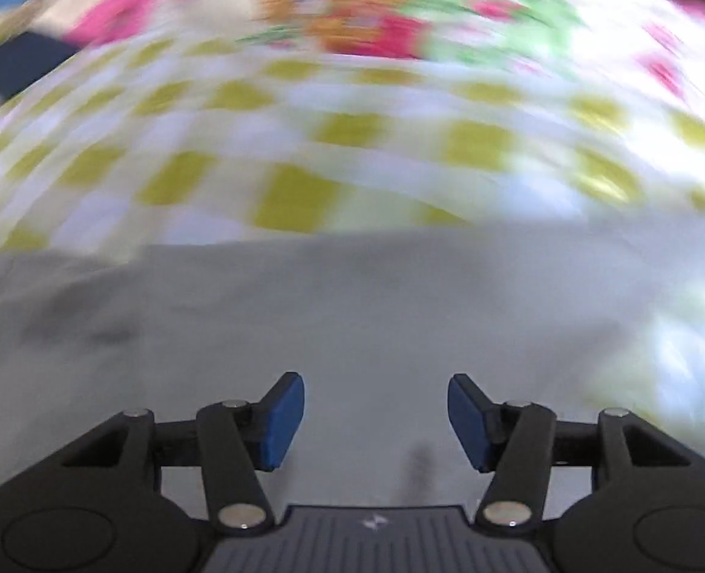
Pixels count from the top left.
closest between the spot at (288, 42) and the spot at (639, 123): spot at (639, 123)
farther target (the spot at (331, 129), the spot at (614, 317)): spot at (331, 129)
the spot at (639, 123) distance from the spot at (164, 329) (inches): 17.3
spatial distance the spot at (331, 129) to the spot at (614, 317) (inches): 10.5
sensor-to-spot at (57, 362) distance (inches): 8.8
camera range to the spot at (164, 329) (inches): 9.1
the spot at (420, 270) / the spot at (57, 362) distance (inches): 8.6
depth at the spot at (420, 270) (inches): 9.0
